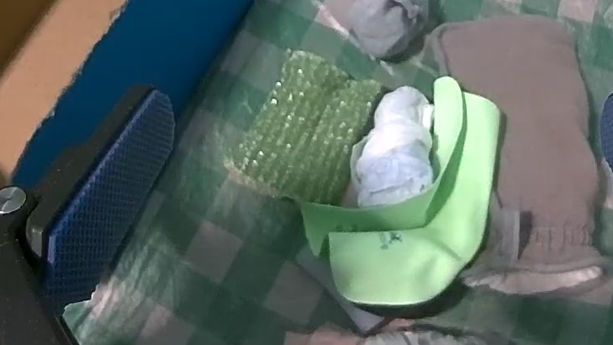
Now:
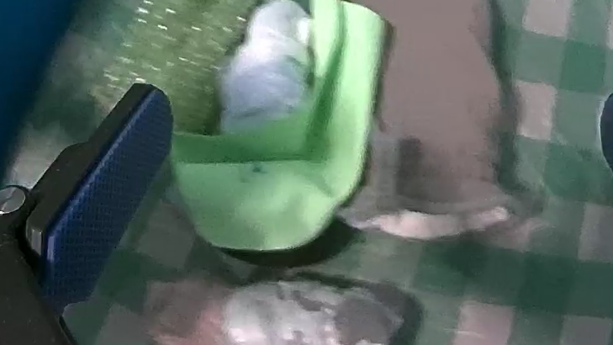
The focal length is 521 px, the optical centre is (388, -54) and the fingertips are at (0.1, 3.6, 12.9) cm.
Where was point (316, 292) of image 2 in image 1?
[439, 340]
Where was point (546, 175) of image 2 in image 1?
out of view
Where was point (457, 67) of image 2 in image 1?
[561, 150]
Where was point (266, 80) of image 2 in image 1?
[400, 161]
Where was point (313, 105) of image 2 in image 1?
[439, 182]
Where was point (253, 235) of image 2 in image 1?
[389, 292]
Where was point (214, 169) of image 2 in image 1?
[355, 237]
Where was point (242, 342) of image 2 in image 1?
out of view
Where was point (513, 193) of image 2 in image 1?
[604, 256]
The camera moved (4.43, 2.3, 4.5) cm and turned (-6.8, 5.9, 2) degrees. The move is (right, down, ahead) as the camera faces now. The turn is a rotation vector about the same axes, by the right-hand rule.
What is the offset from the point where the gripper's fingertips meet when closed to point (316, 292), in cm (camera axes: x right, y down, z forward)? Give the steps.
Same point in image 1: (439, 340)
Lens distortion: too large to triangulate
Depth ~ 20.1 cm
Right of the camera ~ -3.3 cm
Down from the camera ~ 16.0 cm
Offset = (right, down, depth) - fingertips = (-3.3, 16.0, 20.1) - (0.1, 3.6, 12.9) = (-3.4, 12.4, 7.2) cm
Would closing now pinch that exact spot? no
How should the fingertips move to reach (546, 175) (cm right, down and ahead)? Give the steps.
Same point in image 1: out of view, so can't triangulate
Depth ~ 27.6 cm
Right of the camera ~ 9.4 cm
Down from the camera ~ 13.5 cm
Offset = (right, down, depth) - fingertips = (9.4, 13.5, 27.6) - (0.1, 3.6, 12.9) = (9.3, 9.9, 14.7) cm
Would closing now pinch that exact spot? no
